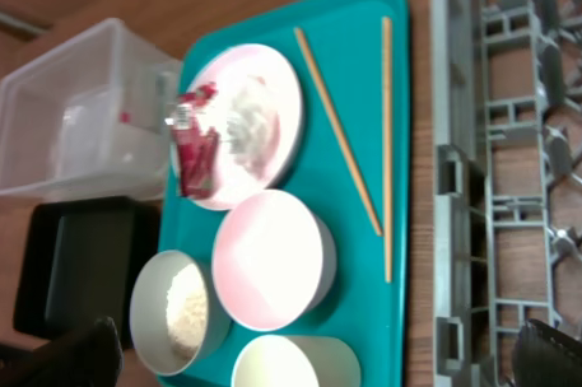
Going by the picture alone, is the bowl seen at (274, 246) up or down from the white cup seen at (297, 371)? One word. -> up
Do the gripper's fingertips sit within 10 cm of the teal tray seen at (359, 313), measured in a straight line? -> no
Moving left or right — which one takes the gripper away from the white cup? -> right
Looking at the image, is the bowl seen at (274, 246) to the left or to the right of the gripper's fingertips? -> left
